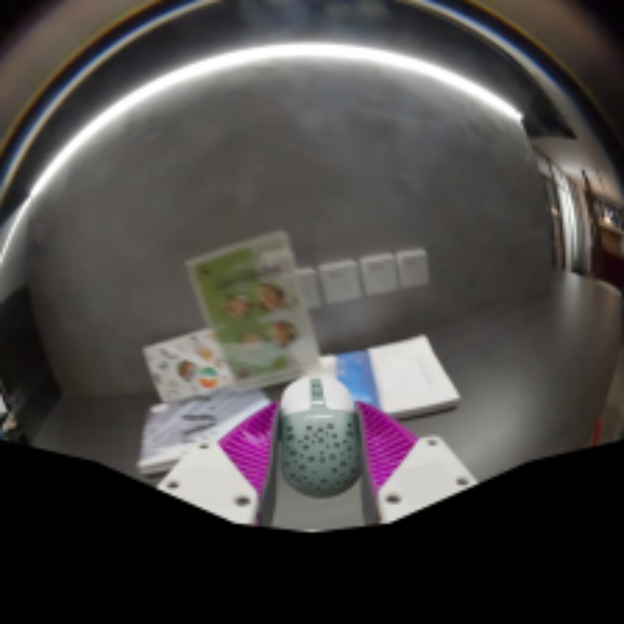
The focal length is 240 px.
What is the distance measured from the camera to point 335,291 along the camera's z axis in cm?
57.9

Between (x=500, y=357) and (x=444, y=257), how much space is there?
32.0cm

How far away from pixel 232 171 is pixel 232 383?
0.506 m

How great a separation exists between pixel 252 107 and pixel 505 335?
897 mm

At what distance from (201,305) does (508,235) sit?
98.9cm

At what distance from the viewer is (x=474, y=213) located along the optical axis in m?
0.589

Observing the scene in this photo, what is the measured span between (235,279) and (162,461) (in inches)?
15.03

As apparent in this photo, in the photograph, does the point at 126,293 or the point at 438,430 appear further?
the point at 126,293

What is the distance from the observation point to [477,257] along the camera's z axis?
626mm

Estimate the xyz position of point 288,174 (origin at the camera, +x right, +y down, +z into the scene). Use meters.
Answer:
(-0.055, -0.315, 0.495)

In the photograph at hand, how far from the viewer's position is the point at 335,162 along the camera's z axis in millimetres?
502

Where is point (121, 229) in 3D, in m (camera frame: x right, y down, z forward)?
(-0.497, -0.211, 0.454)

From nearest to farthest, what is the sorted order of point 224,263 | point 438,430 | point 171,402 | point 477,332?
point 438,430 < point 224,263 < point 171,402 < point 477,332

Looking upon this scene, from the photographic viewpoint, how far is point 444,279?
62.4cm

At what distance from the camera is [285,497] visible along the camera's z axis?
25.9 centimetres

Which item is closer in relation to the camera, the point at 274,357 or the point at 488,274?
the point at 274,357

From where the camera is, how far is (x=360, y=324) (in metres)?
0.614

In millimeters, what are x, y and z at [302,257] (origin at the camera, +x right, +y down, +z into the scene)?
(-24, -124, 553)

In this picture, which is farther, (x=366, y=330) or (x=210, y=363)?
(x=366, y=330)

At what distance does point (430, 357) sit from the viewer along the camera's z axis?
47.6cm

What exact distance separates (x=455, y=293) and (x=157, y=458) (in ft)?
2.787

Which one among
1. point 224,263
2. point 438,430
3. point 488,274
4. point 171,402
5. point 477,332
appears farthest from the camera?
point 488,274

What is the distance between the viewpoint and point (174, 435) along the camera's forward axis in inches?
14.94
